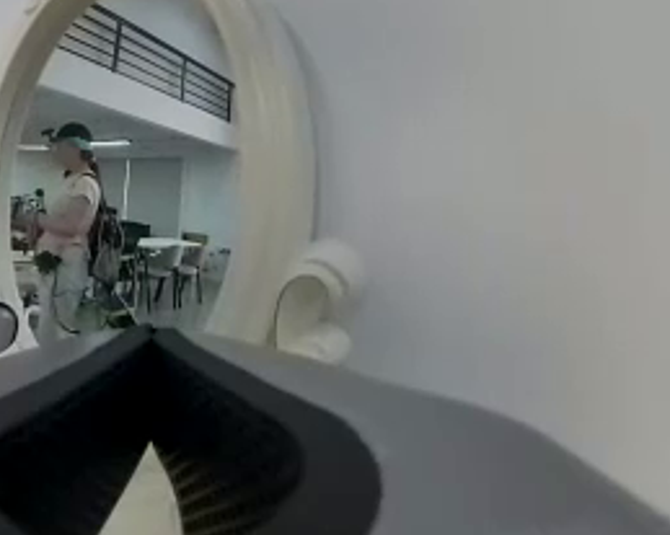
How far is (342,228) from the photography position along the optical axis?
34.5 cm

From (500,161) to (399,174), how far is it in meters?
0.078

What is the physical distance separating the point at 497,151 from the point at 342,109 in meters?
0.128

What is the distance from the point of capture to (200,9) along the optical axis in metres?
0.334

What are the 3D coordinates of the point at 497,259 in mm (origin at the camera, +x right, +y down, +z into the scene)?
(125, -2, 327)

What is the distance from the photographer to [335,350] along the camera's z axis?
1.055ft

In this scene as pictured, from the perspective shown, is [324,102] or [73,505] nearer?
[73,505]

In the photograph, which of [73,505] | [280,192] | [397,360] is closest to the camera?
[73,505]

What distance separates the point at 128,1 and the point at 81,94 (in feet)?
0.480

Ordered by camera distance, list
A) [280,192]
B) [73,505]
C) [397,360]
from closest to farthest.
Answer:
[73,505], [280,192], [397,360]

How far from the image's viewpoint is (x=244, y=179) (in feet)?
0.997

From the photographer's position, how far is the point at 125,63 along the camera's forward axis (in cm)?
38.3

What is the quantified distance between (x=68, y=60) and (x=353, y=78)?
41.3 cm

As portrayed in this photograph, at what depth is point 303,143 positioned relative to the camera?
0.309m

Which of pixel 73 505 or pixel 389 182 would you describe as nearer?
pixel 73 505

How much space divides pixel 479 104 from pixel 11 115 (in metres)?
0.614

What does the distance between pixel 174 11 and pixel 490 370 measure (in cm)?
46.3

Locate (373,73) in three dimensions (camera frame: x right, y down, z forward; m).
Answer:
(0.042, -0.158, 0.321)

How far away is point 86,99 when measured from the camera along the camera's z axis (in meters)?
0.404

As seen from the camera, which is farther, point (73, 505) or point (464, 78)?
point (464, 78)

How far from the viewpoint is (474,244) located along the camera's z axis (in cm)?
32.8

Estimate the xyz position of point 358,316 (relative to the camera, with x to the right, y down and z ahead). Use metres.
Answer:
(0.020, 0.041, 0.354)

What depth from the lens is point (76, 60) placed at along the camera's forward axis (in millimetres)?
403
